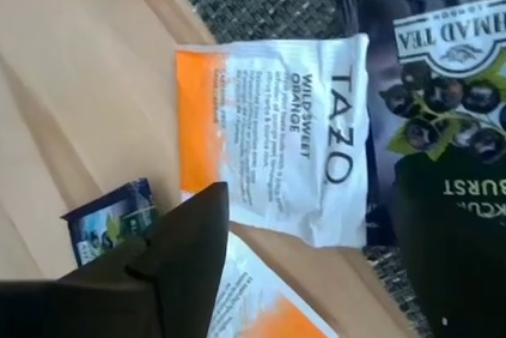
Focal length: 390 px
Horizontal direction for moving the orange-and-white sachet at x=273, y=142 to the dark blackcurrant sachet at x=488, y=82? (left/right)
right
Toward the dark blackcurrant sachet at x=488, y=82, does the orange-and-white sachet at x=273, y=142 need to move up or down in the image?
up
